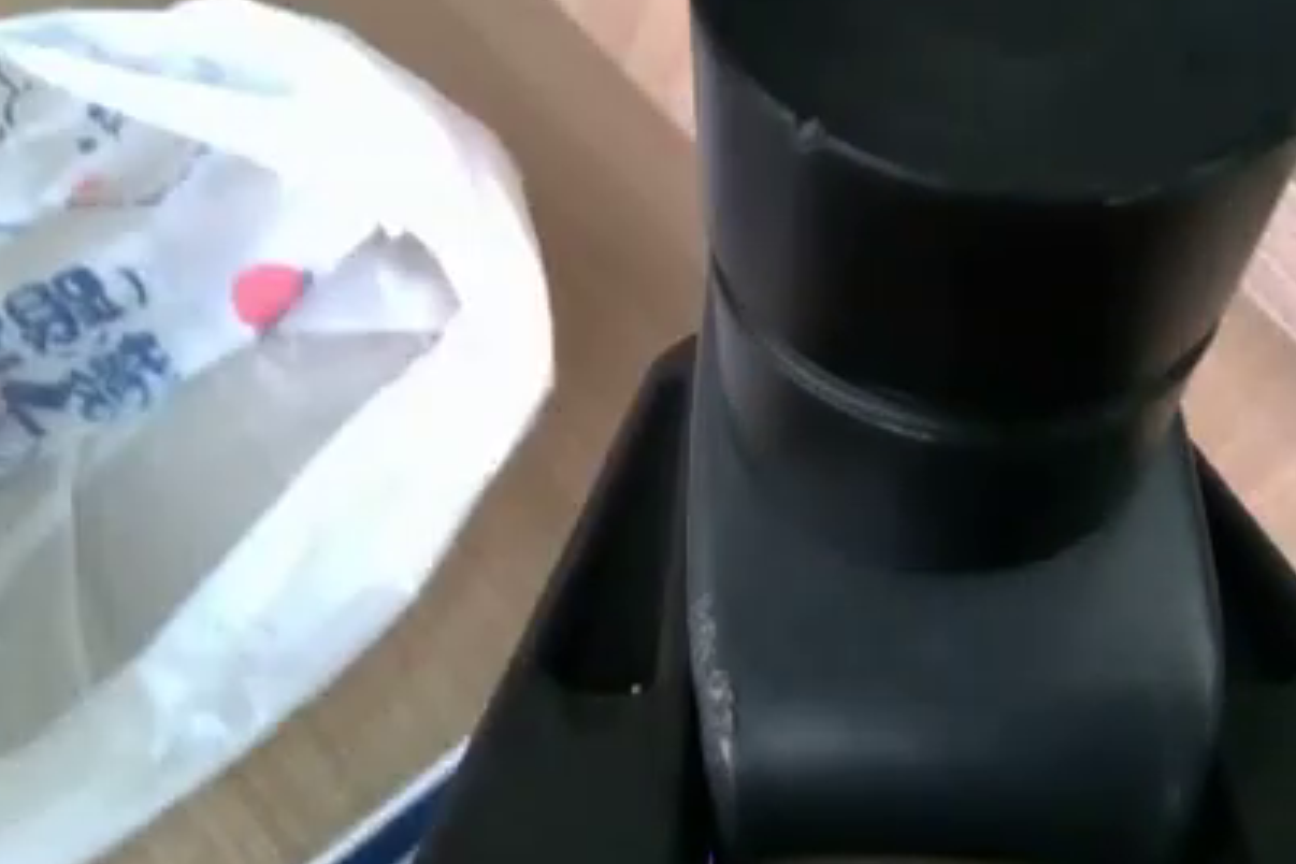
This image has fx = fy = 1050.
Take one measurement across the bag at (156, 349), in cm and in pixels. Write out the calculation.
Real size: about 24.3 cm
Edge pixels: (156, 14), (156, 814)
Size in the image = 814 - 14 = 800 px
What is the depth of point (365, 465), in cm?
33.2
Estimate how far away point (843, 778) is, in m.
0.071
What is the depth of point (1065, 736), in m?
0.070
